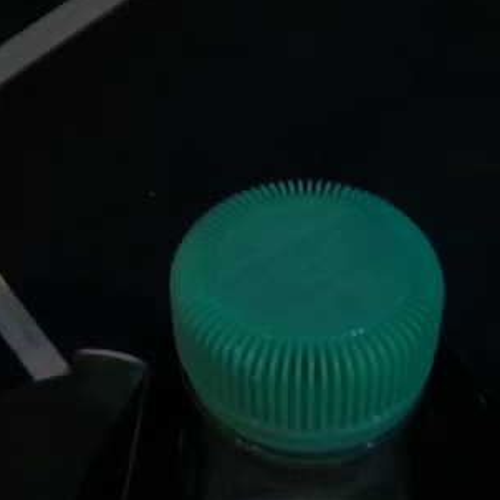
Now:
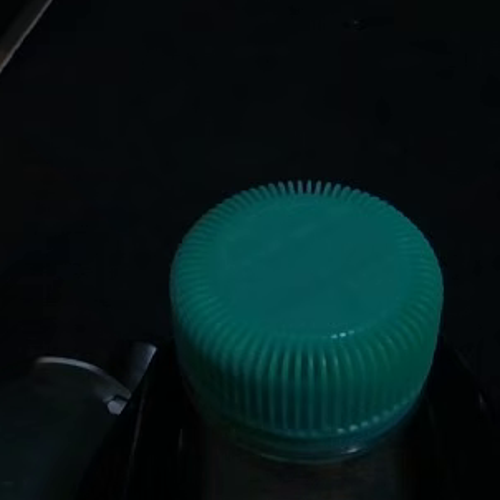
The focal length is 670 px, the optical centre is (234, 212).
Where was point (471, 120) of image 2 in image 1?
out of view
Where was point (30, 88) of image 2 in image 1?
out of view
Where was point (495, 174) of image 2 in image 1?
out of view
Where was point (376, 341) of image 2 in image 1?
on the gripper
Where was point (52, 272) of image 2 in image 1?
[255, 89]
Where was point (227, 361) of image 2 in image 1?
on the gripper
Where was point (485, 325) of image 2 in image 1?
out of view
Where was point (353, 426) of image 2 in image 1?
on the gripper
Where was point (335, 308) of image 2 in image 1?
on the gripper
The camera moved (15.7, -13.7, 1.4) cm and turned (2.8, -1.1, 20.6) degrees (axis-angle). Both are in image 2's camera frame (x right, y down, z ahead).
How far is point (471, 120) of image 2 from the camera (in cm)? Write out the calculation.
In image 1: out of view, so can't triangulate
Depth ≈ 58.4 cm
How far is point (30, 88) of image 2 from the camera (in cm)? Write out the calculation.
In image 1: out of view, so can't triangulate
Depth ≈ 61.9 cm
